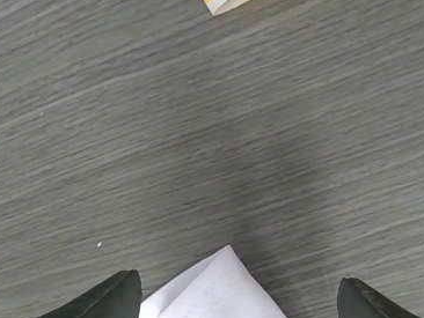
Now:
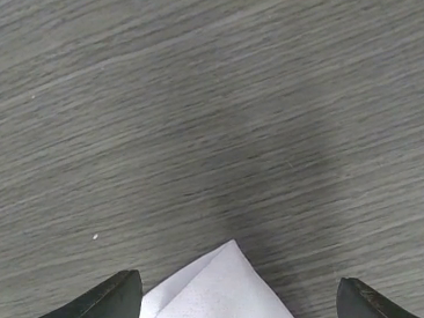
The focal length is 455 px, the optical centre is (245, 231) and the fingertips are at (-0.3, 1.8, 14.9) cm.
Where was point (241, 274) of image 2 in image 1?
[237, 278]
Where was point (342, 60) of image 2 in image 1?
[327, 78]
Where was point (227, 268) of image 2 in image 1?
[224, 272]
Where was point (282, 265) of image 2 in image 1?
[275, 269]
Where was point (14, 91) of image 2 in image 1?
[23, 109]
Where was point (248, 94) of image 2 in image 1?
[242, 109]
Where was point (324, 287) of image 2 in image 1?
[315, 289]
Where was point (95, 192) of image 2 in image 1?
[99, 202]
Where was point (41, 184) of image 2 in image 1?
[48, 195]
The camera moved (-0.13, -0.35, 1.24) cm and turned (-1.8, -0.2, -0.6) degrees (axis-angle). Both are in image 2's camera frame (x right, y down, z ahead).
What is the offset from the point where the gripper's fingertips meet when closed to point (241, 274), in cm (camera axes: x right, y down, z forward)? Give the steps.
In image 1: (237, 278)
Lens distortion: small
With the camera's turn undone = (237, 278) rotated by (1.8, 0.2, 0.6) degrees = (238, 264)
Shift in y = 264 - 274 = -10 px
Pixels from centre = 264 - 231 = 33 px
Depth = (focal length · move down - pixels from centre · move ahead) / shift = (455 · (-0.35) - 33 · 1.24) / (-10) = (-159.25 - 40.92) / (-10) = -200.17 / (-10) = 20.0 cm
Right of the camera = (x - centre x) · depth / focal length = (241 - 245) · 20.0 / 455 = -0.2 cm
Down from the camera = (y - centre y) · depth / focal length = (274 - 231) · 20.0 / 455 = 1.9 cm
Offset = (right, down, depth) - fingertips = (-0.2, 1.9, 20.0) - (-0.3, 1.8, 14.9) = (0.1, 0.1, 5.1) cm
Is that point where the fingertips would close? no
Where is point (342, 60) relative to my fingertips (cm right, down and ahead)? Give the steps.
In image 1: (327, 78)
Lens distortion: small, but the shift is too small to rely on once the turn is undone
Depth by eye ≈ 16.7 cm
Right of the camera = (x - centre x) · depth / focal length = (342 - 245) · 16.7 / 455 = 3.6 cm
Down from the camera = (y - centre y) · depth / focal length = (60 - 231) · 16.7 / 455 = -6.3 cm
Offset = (right, down, depth) - fingertips = (3.6, -6.3, 16.7) - (-0.3, 1.8, 14.9) = (3.9, -8.1, 1.8) cm
Is that point where the fingertips would close? no
